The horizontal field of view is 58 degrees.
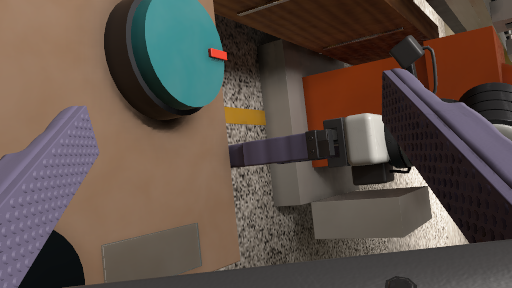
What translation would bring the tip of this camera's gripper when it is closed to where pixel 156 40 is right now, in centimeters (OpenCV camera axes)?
(-6.8, -6.6, 15.2)

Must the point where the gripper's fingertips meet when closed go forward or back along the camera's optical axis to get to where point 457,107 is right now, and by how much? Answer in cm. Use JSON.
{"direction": "back", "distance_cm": 5.2}

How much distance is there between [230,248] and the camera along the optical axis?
47.3 cm

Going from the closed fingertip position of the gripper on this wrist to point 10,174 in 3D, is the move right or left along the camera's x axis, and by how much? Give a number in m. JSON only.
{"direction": "left", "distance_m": 0.069}

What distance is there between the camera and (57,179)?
0.168 m

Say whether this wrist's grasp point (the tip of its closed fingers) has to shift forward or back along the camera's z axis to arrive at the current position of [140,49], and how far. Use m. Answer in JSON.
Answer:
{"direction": "forward", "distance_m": 0.145}

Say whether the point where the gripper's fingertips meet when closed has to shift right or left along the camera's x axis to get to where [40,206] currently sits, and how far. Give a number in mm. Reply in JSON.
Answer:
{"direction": "left", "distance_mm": 62}

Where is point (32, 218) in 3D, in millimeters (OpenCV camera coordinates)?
(-71, 24, 147)

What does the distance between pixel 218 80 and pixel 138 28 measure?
0.093 metres

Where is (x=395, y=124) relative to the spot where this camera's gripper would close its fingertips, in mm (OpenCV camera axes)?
(65, 6, -18)

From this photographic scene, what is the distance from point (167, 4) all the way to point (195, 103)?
82 millimetres

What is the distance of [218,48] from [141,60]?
93 mm

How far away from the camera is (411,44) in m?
0.444

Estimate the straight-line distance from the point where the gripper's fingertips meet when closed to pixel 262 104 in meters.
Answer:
1.985

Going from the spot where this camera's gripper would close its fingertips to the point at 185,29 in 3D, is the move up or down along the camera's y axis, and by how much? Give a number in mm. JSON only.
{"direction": "up", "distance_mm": 82}

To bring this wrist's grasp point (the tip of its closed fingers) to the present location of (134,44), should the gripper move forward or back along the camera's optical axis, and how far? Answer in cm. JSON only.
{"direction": "forward", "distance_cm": 14.8}

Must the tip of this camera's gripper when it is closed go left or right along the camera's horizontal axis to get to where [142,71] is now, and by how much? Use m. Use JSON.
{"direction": "left", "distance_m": 0.079}

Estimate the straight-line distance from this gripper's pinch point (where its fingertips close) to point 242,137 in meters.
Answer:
1.800

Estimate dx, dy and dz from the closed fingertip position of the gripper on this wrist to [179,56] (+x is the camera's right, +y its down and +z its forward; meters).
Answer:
(-0.054, -0.058, 0.172)

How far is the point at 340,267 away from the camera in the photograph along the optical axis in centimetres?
7.7
